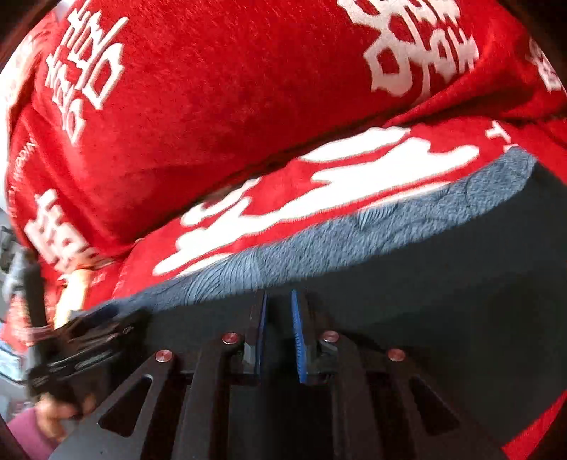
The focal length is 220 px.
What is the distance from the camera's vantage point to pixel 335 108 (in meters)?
0.194

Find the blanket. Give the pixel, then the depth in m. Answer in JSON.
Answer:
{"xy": [212, 105], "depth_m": 0.193}

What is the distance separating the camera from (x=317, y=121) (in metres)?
0.209

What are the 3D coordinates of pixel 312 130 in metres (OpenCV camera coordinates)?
(0.038, -0.124, 0.219)

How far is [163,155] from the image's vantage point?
23.8 cm

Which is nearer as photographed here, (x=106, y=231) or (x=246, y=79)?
(x=246, y=79)

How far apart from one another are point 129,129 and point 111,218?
0.206 metres

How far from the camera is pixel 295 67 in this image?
0.526ft

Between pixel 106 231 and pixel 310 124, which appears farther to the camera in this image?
pixel 106 231

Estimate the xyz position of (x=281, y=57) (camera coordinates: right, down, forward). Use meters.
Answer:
(0.004, -0.175, 0.153)

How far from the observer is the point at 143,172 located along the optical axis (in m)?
0.255

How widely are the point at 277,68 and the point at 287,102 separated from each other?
3.9 centimetres

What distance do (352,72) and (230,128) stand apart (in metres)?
0.144

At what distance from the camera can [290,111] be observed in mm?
200

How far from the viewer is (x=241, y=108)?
0.644 feet

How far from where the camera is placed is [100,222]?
1.140ft

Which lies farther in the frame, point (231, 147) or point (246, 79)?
point (231, 147)

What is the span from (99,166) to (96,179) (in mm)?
34
